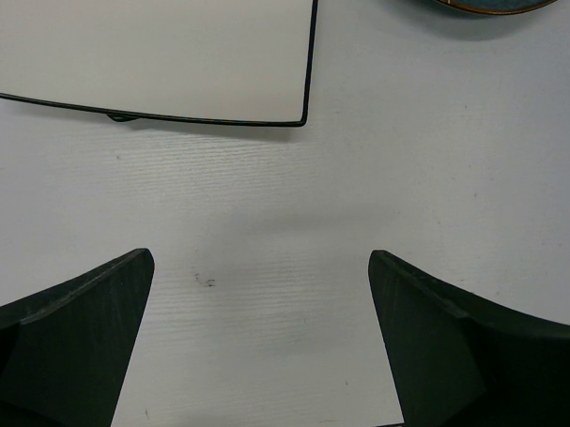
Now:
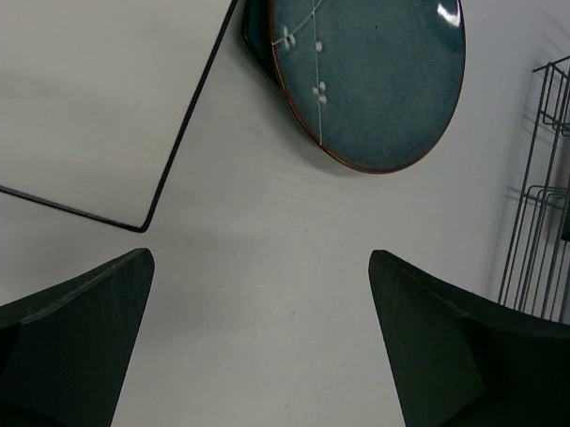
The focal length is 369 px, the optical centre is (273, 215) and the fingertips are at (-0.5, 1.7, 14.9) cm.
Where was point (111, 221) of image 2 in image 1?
[266, 122]
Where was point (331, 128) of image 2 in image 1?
out of view
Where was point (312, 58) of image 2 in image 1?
out of view
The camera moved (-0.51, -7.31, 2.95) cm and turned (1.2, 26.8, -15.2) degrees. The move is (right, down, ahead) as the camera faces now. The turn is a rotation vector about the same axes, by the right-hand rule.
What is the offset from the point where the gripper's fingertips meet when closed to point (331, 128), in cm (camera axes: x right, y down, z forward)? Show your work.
Match in image 1: out of view, so can't triangulate
Depth ~ 28.7 cm
Right of the camera = (x - centre x) * depth / focal length = (331 - 273) * 28.7 / 369 = 4.5 cm
Down from the camera = (y - centre y) * depth / focal length = (128 - 215) * 28.7 / 369 = -6.8 cm
From the fingertips = (right, down, depth) - fingertips = (4.5, -6.8, 28.7) - (-0.5, 1.7, 14.9) = (5.0, -8.5, 13.8) cm
Would the fingertips close on that exact spot? no
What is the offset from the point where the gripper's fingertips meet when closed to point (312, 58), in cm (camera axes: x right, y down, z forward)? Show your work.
Match in image 1: out of view, so can't triangulate
Depth ~ 27.7 cm
Right of the camera = (x - centre x) * depth / focal length = (312 - 273) * 27.7 / 369 = 2.9 cm
Down from the camera = (y - centre y) * depth / focal length = (58 - 215) * 27.7 / 369 = -11.8 cm
From the fingertips = (right, down, depth) - fingertips = (2.9, -11.8, 27.7) - (-0.5, 1.7, 14.9) = (3.4, -13.5, 12.8) cm
Would the fingertips close on that exact spot? no
